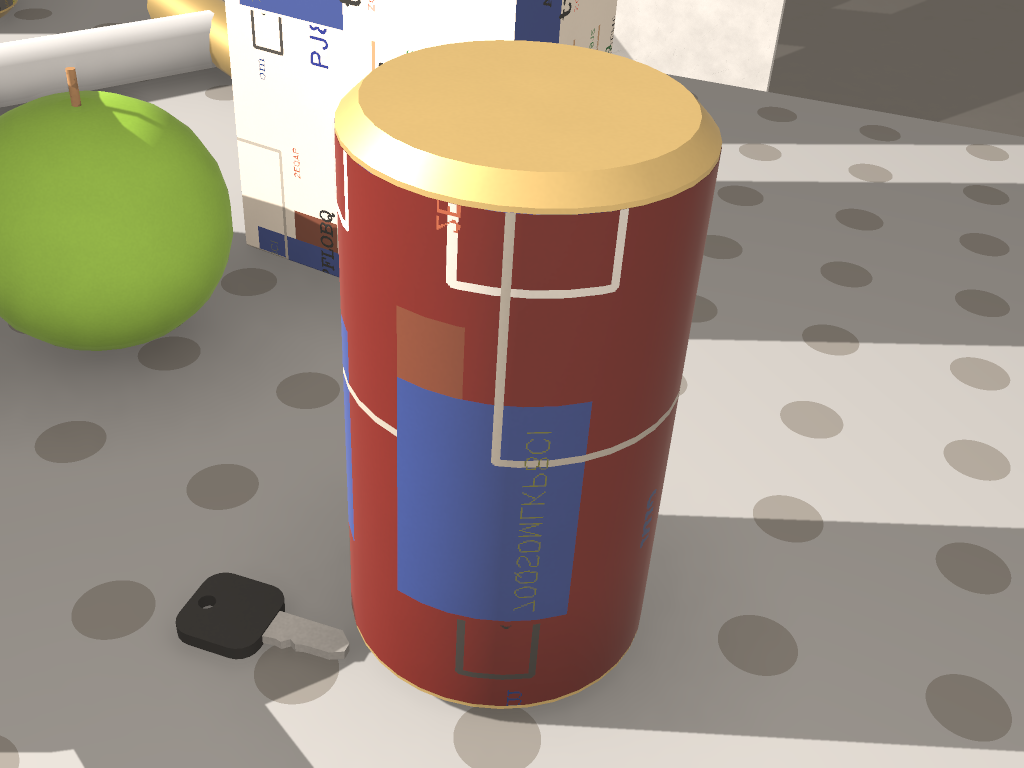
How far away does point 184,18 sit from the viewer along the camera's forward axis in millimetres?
505

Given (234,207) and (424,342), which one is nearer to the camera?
(424,342)

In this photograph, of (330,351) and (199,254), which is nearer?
(199,254)

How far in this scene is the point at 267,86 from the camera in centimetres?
35.4

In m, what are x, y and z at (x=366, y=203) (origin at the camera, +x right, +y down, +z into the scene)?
(-0.023, -0.029, 0.182)

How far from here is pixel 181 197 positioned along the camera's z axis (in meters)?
0.308

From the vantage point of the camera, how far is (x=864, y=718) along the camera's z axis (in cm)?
24.3

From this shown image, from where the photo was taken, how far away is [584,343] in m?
0.185

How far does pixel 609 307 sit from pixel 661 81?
48mm

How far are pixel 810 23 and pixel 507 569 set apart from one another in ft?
11.961

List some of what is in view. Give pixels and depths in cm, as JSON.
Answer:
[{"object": "key", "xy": [251, 621], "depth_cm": 25.1}]

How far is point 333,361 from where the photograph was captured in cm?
34.0

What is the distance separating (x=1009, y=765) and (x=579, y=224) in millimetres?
152

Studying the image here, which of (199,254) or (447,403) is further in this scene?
(199,254)

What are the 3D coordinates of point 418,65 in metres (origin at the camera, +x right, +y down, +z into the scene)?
(-0.017, -0.057, 0.203)

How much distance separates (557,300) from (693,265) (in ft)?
0.095

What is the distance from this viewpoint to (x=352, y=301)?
0.199 m

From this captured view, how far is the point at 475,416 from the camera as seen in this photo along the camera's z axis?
0.192 m
